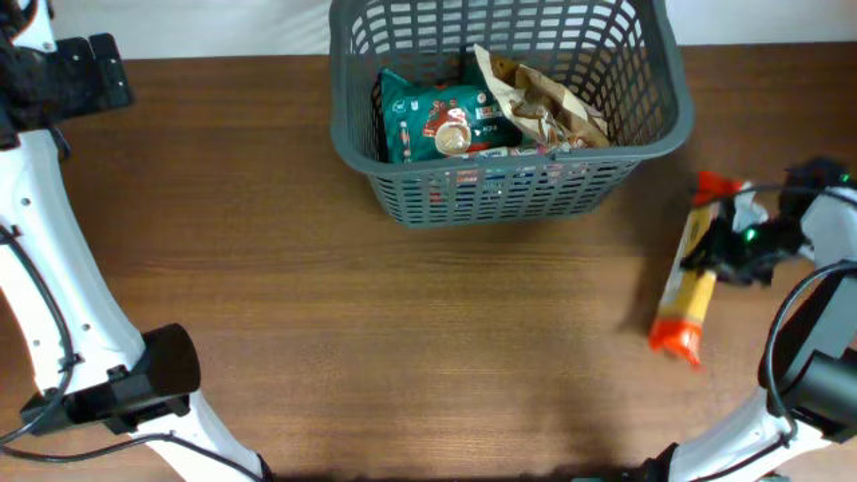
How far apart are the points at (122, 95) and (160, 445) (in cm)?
33.2
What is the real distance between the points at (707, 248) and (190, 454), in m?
0.659
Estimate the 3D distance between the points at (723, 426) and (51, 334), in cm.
60.6
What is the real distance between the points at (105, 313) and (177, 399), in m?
0.113
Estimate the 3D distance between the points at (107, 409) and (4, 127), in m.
0.238
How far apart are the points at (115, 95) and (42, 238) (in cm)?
22.9
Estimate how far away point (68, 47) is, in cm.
54.8
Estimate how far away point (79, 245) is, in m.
0.442
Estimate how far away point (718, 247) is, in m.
0.795
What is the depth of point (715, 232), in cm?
80.0
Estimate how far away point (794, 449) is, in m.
0.548
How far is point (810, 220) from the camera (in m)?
0.642
